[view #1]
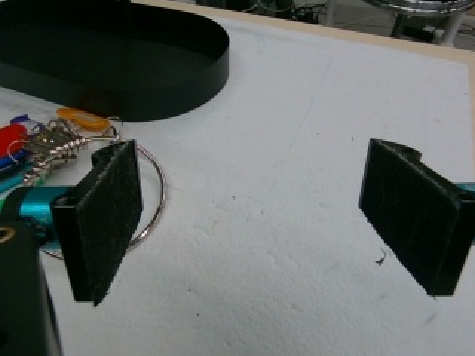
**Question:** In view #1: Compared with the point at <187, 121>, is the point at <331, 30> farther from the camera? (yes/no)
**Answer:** yes

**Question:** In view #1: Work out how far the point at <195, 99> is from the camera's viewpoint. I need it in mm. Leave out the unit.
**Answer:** 265

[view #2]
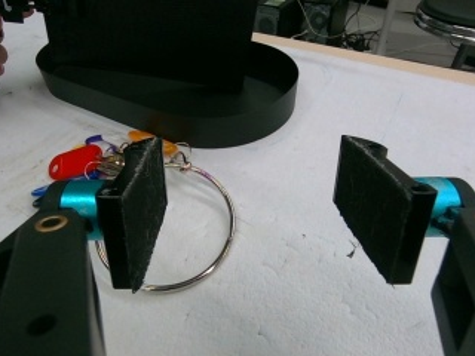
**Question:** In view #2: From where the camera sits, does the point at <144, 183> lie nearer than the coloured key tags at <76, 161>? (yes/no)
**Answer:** yes

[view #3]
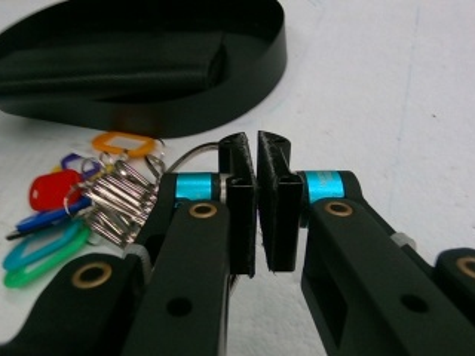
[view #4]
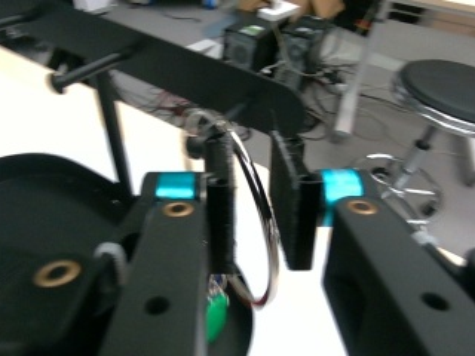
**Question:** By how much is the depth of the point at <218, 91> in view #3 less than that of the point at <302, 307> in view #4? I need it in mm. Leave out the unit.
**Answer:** 71

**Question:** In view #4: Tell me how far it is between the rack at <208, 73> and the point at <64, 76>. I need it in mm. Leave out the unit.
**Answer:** 58

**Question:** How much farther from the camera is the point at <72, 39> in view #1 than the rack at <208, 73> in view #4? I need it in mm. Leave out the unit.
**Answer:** 222

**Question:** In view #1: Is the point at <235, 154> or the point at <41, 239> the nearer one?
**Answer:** point at <41, 239>

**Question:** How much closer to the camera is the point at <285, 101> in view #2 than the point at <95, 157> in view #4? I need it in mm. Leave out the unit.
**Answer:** 87

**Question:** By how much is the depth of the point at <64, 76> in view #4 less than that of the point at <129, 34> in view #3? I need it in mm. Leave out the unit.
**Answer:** 193

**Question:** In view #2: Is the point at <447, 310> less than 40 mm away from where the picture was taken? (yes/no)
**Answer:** no

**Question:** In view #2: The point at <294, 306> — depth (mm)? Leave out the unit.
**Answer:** 169

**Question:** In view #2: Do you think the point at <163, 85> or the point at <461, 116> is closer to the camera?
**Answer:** point at <461, 116>

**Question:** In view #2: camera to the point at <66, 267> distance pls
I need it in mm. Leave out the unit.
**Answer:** 58

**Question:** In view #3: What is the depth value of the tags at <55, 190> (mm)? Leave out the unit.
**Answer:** 178

